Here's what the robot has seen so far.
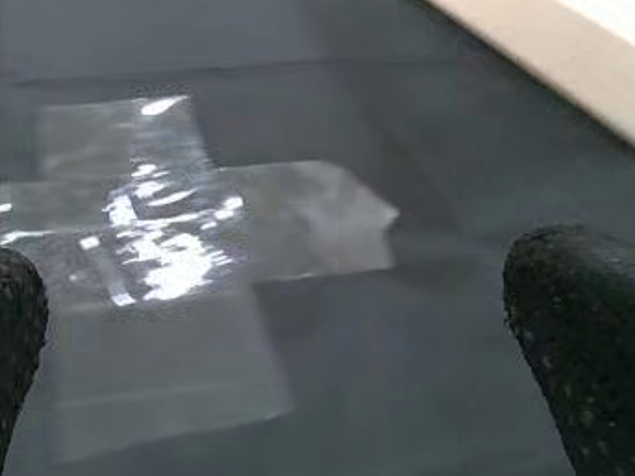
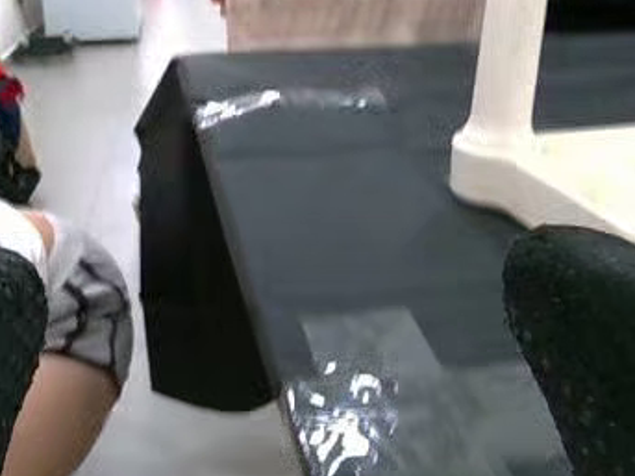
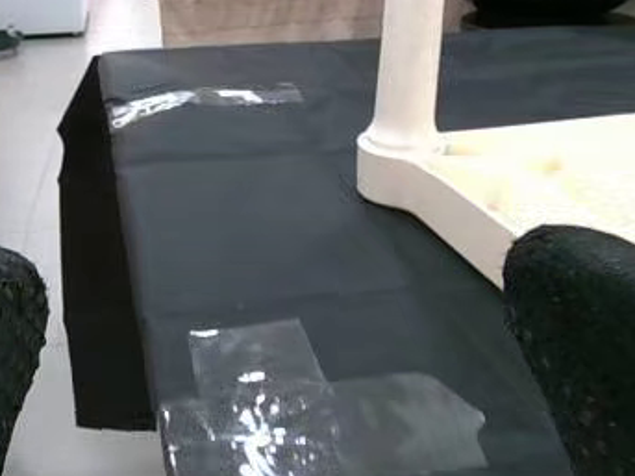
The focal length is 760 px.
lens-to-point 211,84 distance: 27.8 inches
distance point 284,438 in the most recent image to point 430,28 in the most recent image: 10.4 inches
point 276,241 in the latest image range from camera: 17.6 inches
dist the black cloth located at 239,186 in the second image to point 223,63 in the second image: 12.8 inches
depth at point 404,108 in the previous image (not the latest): 26.9 inches
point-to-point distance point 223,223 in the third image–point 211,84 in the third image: 11.1 inches
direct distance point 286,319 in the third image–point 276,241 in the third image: 3.2 inches
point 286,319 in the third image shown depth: 14.7 inches
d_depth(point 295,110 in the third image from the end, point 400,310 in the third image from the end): 2.9 inches
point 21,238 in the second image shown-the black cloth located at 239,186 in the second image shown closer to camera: The black cloth located at 239,186 in the second image shown
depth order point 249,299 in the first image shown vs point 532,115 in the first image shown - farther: Point 532,115 in the first image shown
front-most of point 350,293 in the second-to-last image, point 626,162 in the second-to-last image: Point 350,293 in the second-to-last image
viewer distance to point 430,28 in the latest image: 17.7 inches
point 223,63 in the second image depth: 32.3 inches
